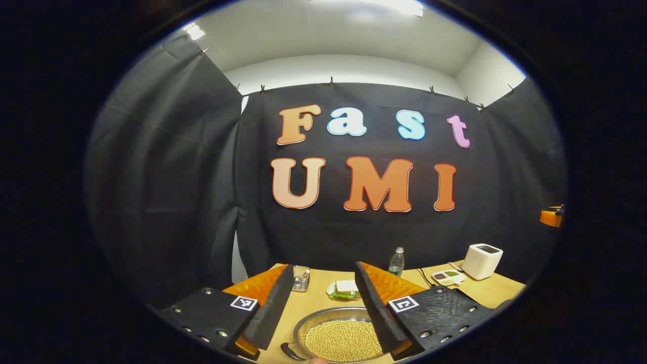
Input: Which one is closer to the lens, the point at (448, 235) or the point at (311, 66), in this image? Answer in JSON.
Output: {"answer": "point at (448, 235)"}
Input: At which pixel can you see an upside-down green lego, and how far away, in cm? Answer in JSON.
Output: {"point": null, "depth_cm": null}
Input: Please tell me the depth of the counter seen at (313, 303) as seen from the camera. I need it in cm. Answer in JSON.
Output: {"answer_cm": 42.2}
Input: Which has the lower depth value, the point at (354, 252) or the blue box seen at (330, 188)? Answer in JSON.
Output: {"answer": null}
